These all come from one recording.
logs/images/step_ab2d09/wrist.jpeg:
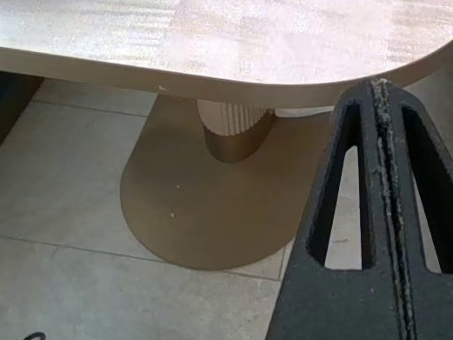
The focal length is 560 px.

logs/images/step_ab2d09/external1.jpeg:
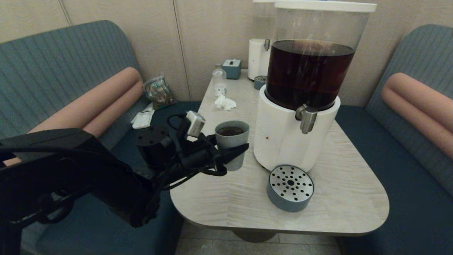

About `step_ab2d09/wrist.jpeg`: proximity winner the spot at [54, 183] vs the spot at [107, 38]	the spot at [107, 38]
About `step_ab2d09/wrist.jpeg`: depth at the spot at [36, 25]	15.1 inches
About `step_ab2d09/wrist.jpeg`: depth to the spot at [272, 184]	39.7 inches
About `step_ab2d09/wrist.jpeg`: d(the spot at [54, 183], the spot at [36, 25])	29.5 inches
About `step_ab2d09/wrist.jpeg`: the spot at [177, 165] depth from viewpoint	42.0 inches
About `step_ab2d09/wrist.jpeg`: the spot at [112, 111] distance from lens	46.6 inches
